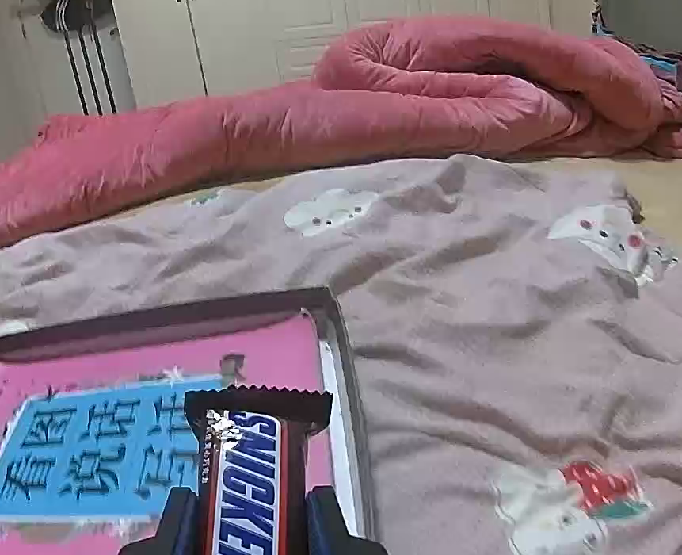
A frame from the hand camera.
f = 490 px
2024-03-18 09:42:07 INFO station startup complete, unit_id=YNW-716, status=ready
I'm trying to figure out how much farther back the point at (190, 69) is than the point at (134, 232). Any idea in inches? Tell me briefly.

It's 74 inches farther away.

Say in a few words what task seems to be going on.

Moving a candy bar with a gripper

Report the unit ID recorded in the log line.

The unit ID in the log line is YNW-716.

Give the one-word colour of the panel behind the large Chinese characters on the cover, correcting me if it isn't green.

Blue

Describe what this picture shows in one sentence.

A gripper holds a Snickers bar over an open box with a pink Chinese-language book in it, on a bed with a pale pink patterned blanket and a rumpled darker pink quilt behind.

